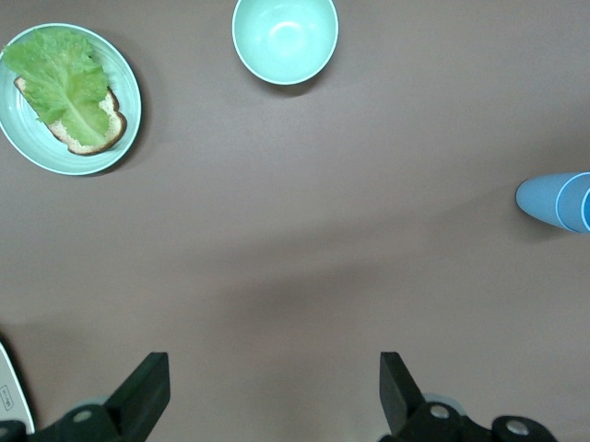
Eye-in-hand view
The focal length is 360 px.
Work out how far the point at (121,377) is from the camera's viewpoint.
59.6 cm
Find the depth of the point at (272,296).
57.5 cm
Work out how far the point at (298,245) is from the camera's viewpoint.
56.0 cm
